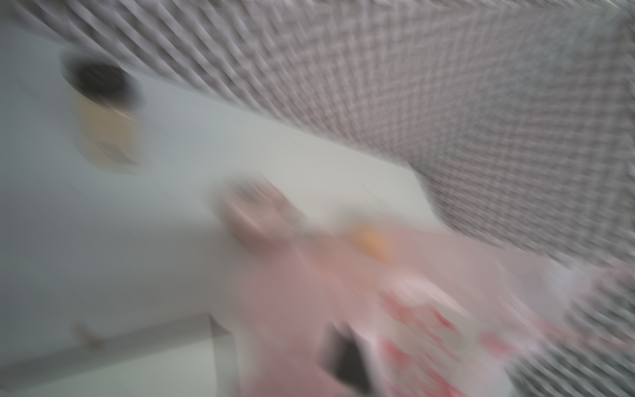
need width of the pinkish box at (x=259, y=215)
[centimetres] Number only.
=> 8.9
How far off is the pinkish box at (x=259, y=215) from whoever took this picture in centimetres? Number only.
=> 30.1
